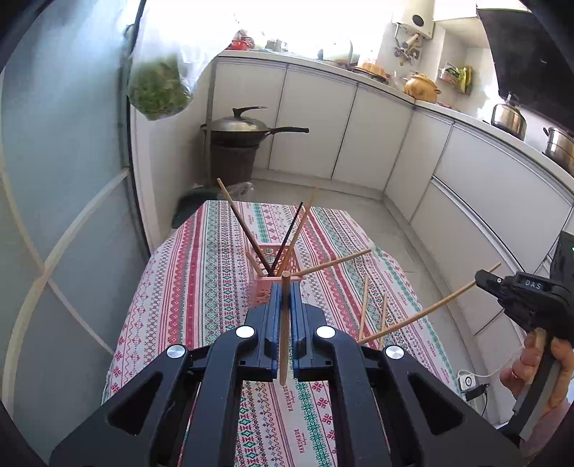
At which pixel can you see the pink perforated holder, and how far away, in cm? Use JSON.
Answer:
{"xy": [267, 248], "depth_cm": 36.8}

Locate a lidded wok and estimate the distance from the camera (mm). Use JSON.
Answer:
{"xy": [248, 125], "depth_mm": 897}

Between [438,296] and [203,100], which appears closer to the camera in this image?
[438,296]

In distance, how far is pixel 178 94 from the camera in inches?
8.33

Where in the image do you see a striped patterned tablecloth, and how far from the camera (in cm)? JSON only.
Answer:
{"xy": [201, 273], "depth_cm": 41.2}

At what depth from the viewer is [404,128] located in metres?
1.139

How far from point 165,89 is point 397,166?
1401 millimetres

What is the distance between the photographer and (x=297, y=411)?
0.798 ft

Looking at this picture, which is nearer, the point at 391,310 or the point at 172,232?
the point at 391,310

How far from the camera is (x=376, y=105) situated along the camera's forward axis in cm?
105.8

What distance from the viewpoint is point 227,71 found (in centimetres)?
91.2

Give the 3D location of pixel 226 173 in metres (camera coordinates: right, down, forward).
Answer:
(-0.295, -0.300, 1.027)

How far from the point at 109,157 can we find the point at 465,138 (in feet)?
4.020

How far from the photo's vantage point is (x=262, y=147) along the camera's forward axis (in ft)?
3.984

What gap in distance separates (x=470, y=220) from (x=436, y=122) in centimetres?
57.1

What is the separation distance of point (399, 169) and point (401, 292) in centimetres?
105.9

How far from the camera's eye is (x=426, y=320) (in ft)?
1.320

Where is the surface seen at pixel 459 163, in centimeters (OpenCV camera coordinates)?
(78.8, -32.6, 74.7)

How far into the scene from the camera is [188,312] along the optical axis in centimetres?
33.9

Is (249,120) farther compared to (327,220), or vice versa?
(249,120)

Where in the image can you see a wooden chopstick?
[283, 352]
